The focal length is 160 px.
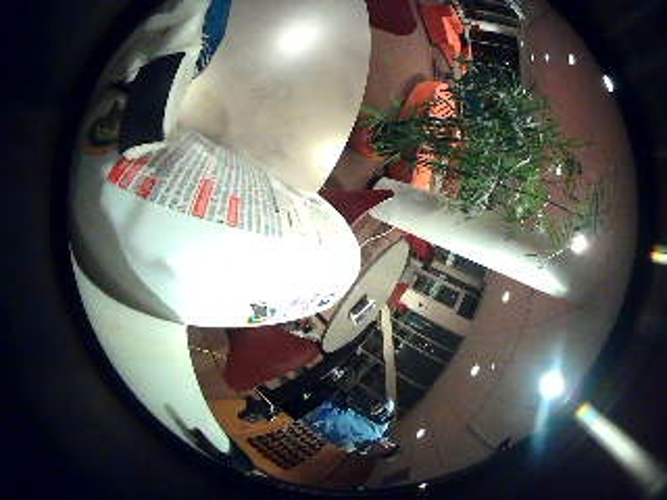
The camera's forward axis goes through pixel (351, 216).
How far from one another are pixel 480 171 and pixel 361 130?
3.019 feet

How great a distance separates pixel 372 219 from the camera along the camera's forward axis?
221.5cm

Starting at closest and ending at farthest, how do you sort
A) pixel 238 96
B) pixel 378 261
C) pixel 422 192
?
1. pixel 238 96
2. pixel 378 261
3. pixel 422 192

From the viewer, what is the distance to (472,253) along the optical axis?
1094 mm

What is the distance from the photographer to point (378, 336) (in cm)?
442.5

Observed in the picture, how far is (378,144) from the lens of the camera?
1.150m

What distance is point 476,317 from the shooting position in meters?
3.225

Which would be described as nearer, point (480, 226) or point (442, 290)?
point (480, 226)

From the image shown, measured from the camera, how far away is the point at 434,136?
0.948 m

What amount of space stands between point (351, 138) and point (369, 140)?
0.202 meters

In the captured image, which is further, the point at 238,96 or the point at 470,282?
the point at 470,282

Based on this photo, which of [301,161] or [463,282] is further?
[463,282]

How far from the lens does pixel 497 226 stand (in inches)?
39.81

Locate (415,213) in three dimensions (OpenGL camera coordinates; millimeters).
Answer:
(581, -45, -1406)

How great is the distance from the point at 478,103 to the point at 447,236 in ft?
3.400

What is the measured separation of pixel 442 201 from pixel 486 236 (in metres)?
0.500

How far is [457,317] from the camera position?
135.80 inches

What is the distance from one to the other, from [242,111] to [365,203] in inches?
17.55

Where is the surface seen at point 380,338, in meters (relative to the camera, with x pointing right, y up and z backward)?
(0.920, -4.438, -4.350)

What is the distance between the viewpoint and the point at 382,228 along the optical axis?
8.330ft

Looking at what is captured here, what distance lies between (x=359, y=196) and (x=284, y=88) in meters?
0.450

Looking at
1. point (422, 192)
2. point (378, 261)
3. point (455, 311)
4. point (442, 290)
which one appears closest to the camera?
point (378, 261)

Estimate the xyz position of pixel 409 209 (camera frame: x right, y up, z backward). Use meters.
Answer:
(0.536, -0.006, -1.452)
